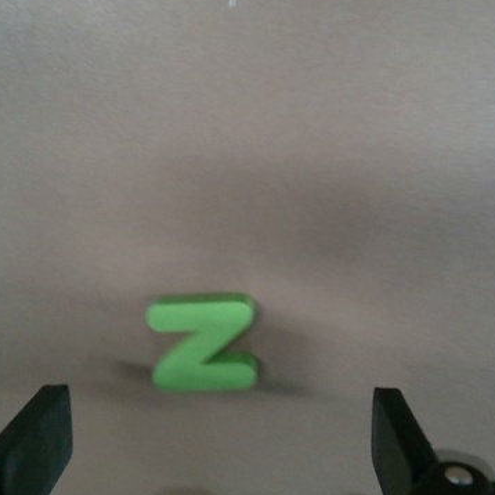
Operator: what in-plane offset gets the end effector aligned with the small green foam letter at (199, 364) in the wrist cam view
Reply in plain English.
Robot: 0.7 cm to the left and 1.6 cm up, then it's aligned.
